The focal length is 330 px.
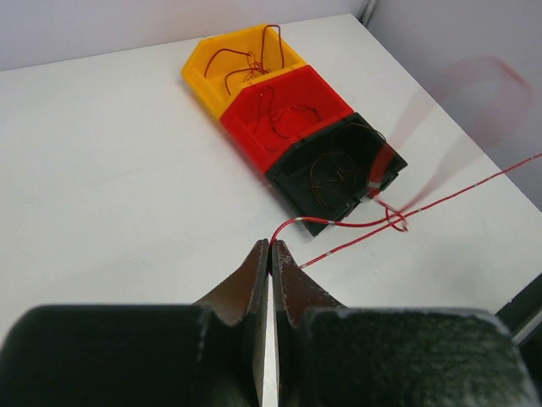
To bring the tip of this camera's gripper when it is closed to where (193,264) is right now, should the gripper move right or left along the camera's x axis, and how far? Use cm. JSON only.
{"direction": "left", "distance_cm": 10.3}

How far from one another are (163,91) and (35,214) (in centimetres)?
28.2

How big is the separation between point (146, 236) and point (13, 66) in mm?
371

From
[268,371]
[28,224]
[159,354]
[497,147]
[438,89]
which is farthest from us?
[438,89]

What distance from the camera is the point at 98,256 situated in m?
0.420

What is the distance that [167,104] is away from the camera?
0.560m

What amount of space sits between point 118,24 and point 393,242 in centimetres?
58.2

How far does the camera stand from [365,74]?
2.339 feet

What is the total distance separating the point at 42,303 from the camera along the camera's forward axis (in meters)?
0.381

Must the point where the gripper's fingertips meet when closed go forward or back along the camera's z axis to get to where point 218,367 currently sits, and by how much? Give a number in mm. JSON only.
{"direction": "back", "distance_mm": 108}

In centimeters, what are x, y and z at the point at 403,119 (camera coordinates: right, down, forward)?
(26.4, -18.0, 66.8)

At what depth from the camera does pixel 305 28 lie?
0.748 metres

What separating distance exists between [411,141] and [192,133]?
0.411 metres

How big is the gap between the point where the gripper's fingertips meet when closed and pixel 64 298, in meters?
0.354

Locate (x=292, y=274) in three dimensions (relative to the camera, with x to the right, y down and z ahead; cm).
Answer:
(0.6, 2.0, 10.0)

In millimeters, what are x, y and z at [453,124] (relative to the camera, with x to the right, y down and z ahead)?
(380, -177, 694)

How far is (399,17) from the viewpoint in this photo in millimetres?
779

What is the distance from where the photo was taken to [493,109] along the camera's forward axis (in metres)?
0.681

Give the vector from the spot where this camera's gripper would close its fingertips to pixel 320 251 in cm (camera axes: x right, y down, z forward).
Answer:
(7.1, 4.5, 33.8)

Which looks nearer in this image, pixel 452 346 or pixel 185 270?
pixel 452 346

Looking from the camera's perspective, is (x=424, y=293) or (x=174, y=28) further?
(x=174, y=28)

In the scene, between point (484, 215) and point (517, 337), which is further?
point (484, 215)

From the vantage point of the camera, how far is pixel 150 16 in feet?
1.887

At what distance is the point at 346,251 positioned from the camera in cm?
49.6

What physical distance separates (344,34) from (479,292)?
2.017 ft

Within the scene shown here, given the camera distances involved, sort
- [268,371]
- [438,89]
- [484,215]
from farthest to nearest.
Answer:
[438,89] > [484,215] > [268,371]

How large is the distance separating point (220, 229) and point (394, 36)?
67.3 cm
